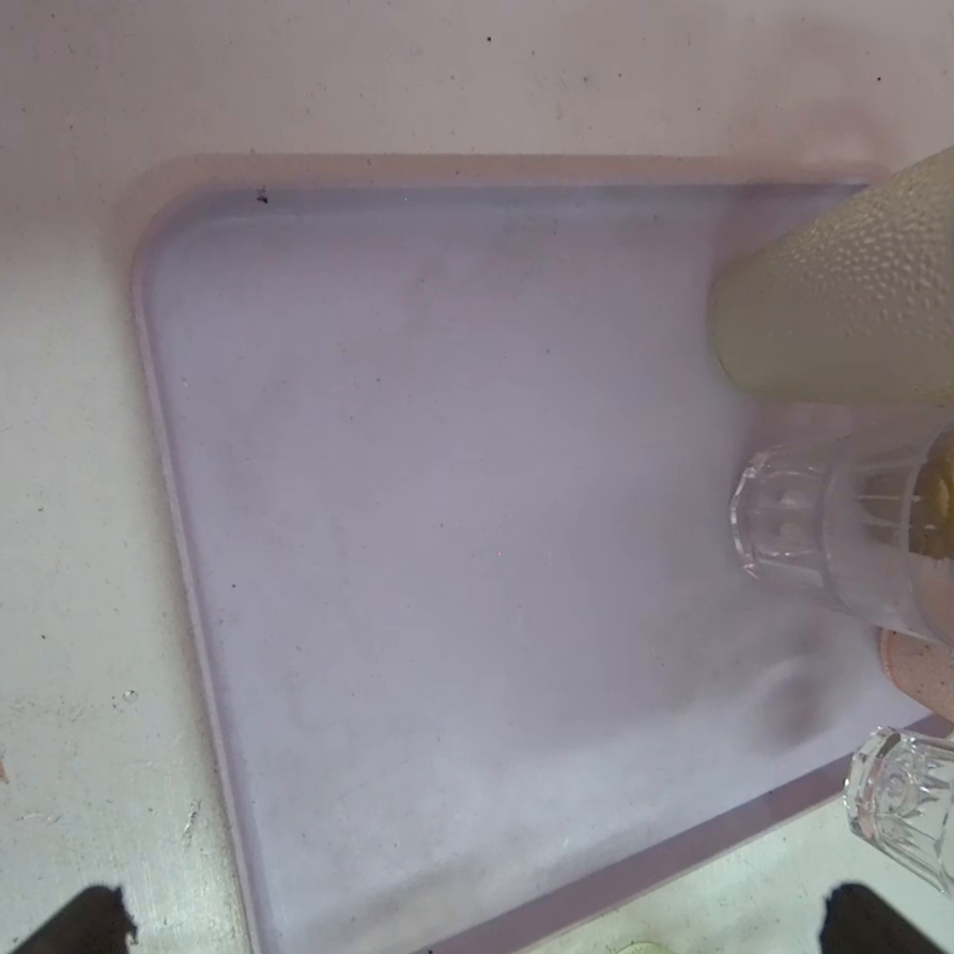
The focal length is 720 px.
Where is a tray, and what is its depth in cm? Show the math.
Position in the image: (520, 703)
Endpoints: (485, 185), (582, 917)
Size in pixels = sqrt((582 - 485)^2 + (917 - 185)^2) = 738 px
Actual size: about 27.1 cm
Depth = focal length * actual size / size in pixels = 720 * 27.1 / 738 = 26.4 cm
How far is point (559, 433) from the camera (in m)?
0.285
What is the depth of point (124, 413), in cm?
22.1
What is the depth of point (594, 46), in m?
0.285
